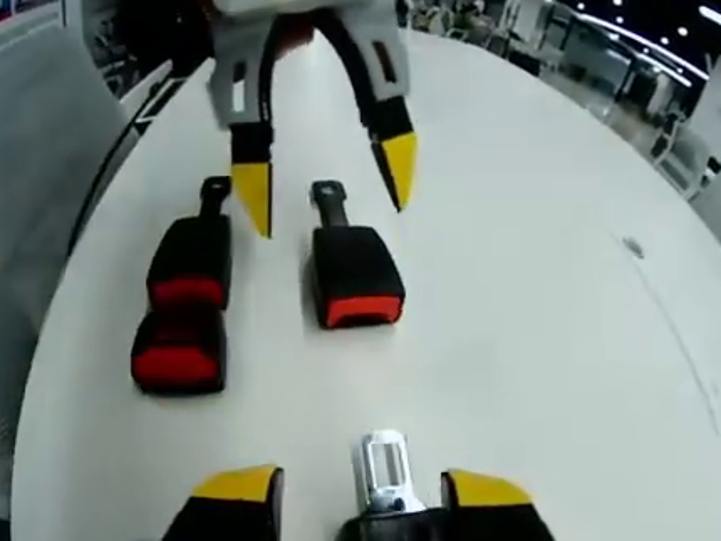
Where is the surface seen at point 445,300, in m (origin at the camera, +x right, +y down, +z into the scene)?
(0.058, 0.020, 0.239)

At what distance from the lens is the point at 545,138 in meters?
0.57

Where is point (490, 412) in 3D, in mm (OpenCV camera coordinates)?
(77, 81, 185)

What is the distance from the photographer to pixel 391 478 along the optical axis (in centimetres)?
14.9

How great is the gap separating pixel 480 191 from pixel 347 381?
260mm

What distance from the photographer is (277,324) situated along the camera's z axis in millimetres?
204

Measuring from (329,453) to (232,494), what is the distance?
0.288 ft

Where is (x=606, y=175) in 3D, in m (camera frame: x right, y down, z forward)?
(0.457, -0.195, 0.534)

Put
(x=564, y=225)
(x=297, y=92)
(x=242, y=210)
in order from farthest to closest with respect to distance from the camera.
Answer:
(x=297, y=92) → (x=564, y=225) → (x=242, y=210)

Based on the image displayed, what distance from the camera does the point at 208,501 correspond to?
2.83 inches

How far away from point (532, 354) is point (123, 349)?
0.869 ft

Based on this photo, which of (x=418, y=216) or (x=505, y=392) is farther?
(x=418, y=216)

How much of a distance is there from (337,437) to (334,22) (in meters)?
0.21

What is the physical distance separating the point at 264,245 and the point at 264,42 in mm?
142

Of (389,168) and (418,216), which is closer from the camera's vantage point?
(389,168)

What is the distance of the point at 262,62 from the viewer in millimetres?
154

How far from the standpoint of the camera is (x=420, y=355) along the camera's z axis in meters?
0.20

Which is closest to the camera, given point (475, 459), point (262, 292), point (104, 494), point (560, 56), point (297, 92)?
point (104, 494)

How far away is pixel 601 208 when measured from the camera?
0.42 m

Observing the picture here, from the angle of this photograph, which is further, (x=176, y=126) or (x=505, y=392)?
(x=176, y=126)

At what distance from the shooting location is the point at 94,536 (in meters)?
0.10

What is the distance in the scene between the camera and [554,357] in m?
0.22

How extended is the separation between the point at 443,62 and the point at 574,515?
3.450ft
